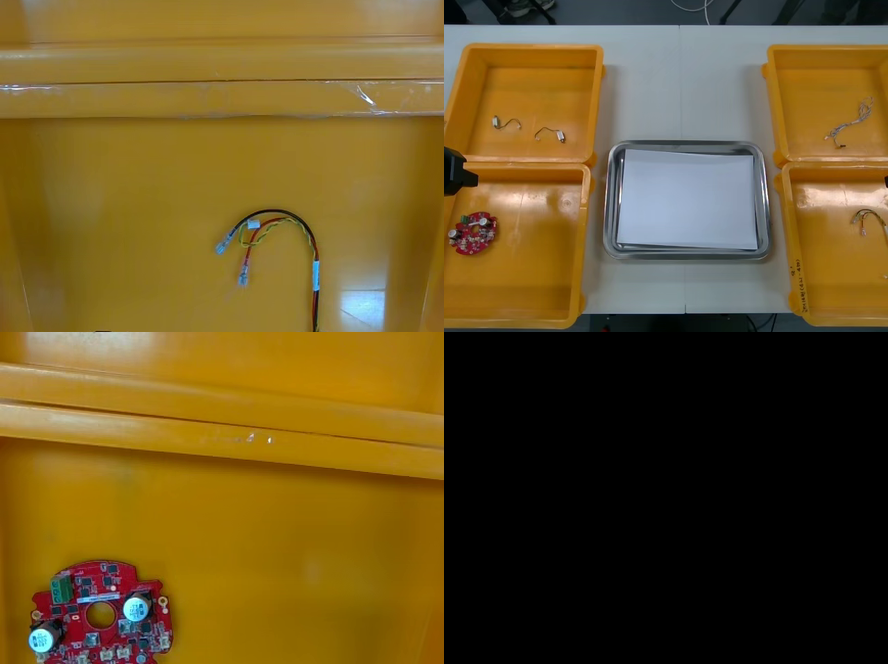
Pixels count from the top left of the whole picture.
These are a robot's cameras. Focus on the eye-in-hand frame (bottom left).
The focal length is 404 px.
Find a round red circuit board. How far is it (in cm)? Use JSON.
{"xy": [100, 625], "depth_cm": 27.0}
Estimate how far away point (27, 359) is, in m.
0.230
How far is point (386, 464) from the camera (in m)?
0.197
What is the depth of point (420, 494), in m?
0.270
